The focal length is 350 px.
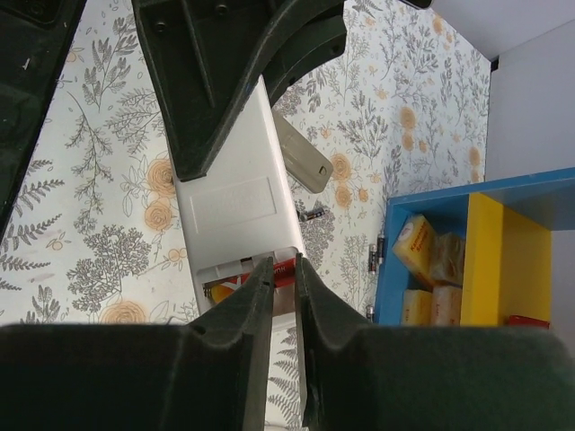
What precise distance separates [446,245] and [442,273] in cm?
4.0

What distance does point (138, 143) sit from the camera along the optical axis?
349mm

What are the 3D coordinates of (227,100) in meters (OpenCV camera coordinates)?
(-0.028, -0.055, 0.162)

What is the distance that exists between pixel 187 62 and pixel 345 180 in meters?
0.355

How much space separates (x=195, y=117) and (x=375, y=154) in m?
0.413

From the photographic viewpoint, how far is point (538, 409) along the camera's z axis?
3.0 cm

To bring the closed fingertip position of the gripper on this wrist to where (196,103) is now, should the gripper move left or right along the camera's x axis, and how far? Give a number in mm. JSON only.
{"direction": "left", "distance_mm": 41}

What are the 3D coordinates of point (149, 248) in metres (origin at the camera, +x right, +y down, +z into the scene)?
(-0.136, 0.028, 0.347)

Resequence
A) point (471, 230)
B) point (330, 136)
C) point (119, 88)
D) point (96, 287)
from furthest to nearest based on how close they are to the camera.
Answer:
point (330, 136)
point (471, 230)
point (119, 88)
point (96, 287)

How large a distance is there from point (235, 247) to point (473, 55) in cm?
77.8

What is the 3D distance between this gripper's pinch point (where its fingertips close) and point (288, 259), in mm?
9

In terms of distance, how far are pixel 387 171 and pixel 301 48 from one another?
0.382 metres

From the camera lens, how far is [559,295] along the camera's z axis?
1.820ft

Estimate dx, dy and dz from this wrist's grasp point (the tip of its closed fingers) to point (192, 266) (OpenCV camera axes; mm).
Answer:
(-42, 2, 12)

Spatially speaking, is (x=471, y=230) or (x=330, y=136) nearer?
(x=471, y=230)

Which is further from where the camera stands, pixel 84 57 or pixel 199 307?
pixel 84 57

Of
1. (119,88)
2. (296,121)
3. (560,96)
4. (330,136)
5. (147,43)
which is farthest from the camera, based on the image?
(560,96)

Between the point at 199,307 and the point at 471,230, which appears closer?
the point at 199,307

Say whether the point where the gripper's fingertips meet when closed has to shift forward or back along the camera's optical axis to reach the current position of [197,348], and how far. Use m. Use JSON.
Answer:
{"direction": "back", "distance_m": 0.107}

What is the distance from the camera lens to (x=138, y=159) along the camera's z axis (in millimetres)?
348

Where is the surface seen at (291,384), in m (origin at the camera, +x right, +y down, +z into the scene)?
(0.004, 0.198, 0.422)

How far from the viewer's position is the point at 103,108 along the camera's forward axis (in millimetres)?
335

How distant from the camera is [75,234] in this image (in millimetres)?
314

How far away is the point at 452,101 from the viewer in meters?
0.661

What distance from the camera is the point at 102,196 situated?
328mm

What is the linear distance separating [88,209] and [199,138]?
215 millimetres

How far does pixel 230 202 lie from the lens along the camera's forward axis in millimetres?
163
